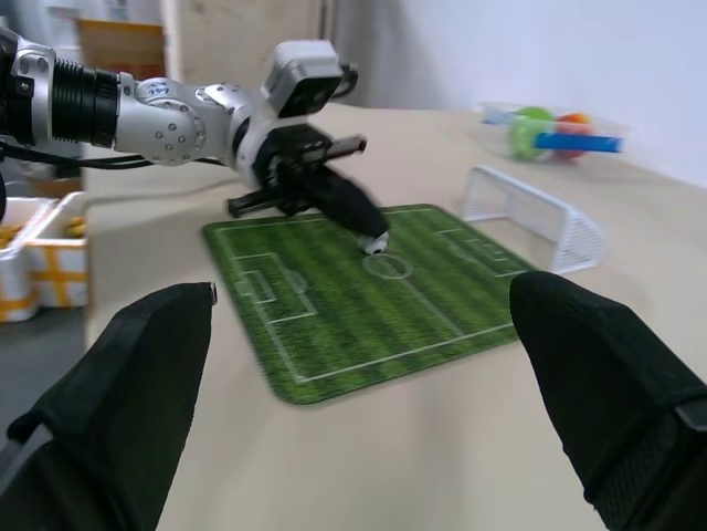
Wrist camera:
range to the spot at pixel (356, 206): 32.9 cm.
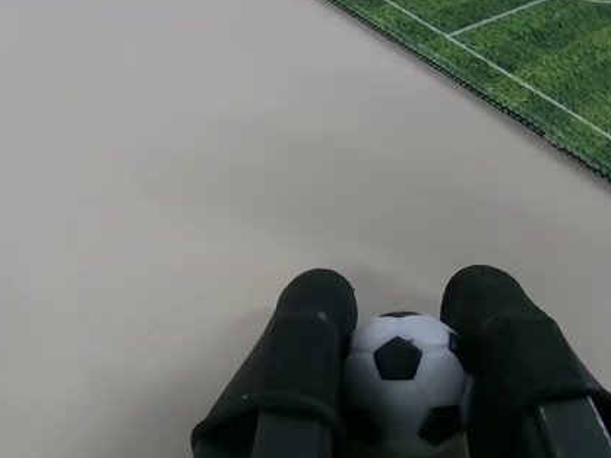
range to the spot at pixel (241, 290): 11.1 cm.
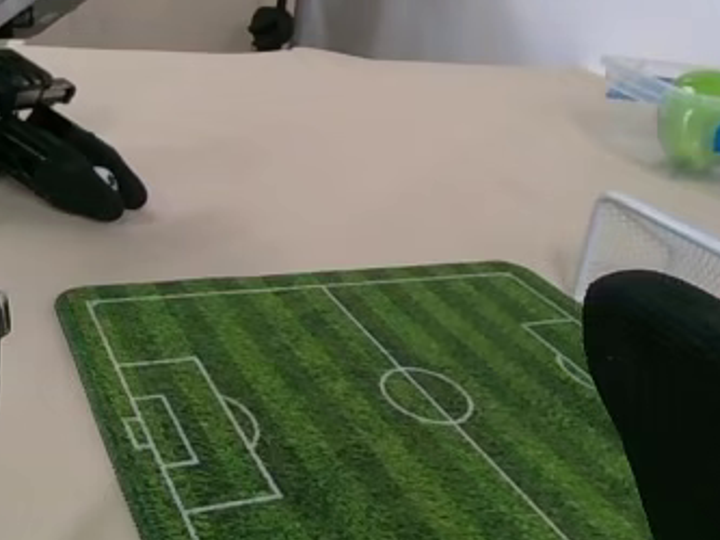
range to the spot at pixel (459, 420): 30.8 cm.
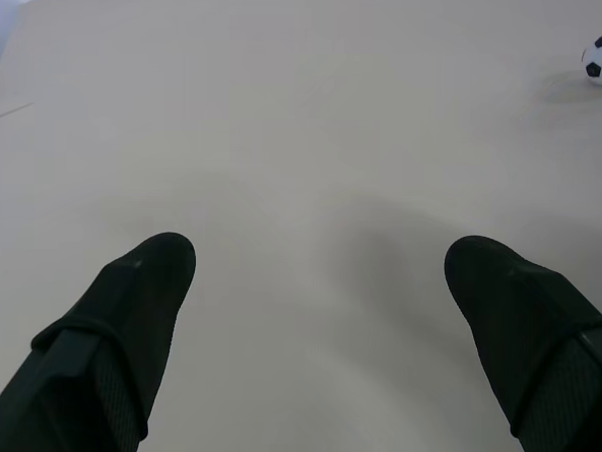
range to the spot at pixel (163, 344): 8.0 cm.
